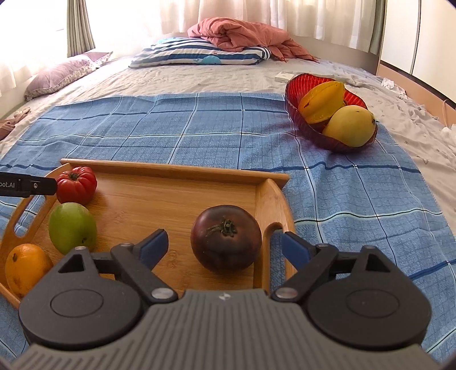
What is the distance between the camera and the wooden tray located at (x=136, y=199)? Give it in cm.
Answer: I'd estimate 25.6 cm.
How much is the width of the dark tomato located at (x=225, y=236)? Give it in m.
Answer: I'd put it at 0.063 m.
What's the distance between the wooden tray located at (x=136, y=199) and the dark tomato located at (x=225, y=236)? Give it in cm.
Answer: Around 14.3 cm, point to point.
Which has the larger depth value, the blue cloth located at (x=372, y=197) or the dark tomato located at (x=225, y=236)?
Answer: The blue cloth is further.
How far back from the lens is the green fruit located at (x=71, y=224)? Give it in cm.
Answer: Approximately 16.8 cm.
